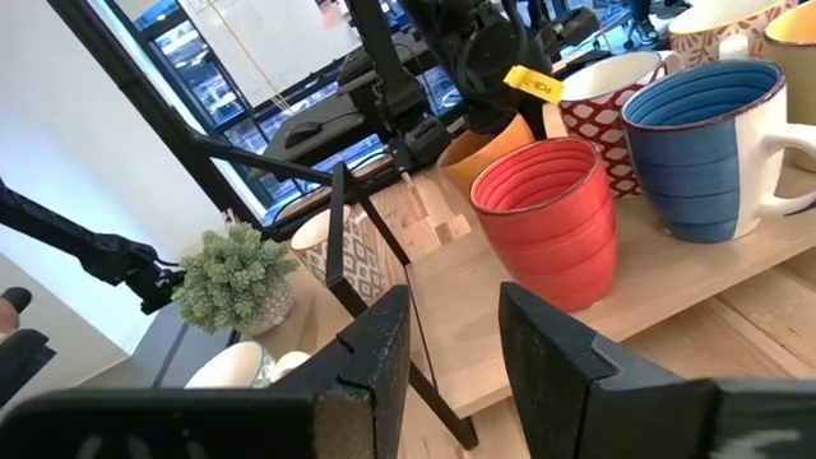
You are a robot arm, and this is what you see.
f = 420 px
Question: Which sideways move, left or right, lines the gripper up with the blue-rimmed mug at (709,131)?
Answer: right

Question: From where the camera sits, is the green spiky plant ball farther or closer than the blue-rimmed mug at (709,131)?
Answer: farther

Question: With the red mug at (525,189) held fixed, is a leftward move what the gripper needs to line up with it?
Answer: no

